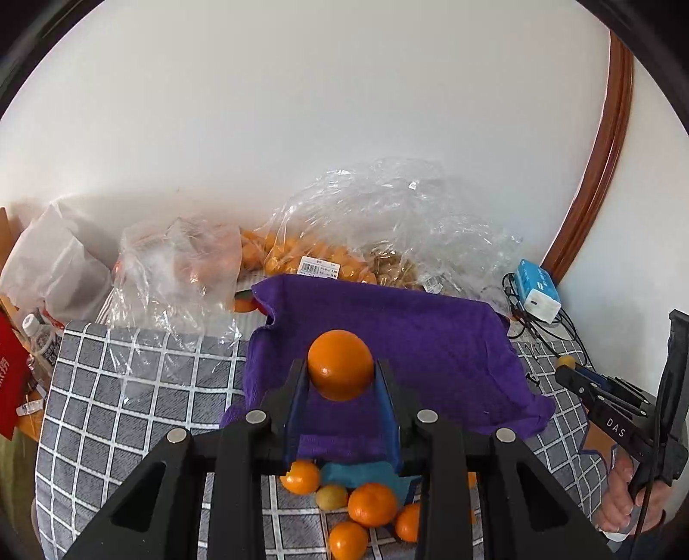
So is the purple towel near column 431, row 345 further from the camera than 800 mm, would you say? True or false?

False.

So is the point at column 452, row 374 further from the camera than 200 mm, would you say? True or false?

True.

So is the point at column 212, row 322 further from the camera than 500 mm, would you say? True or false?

False.

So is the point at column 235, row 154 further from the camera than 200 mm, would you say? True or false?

True.

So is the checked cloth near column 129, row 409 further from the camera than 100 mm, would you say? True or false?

True.

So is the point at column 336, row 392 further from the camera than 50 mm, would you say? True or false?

True.

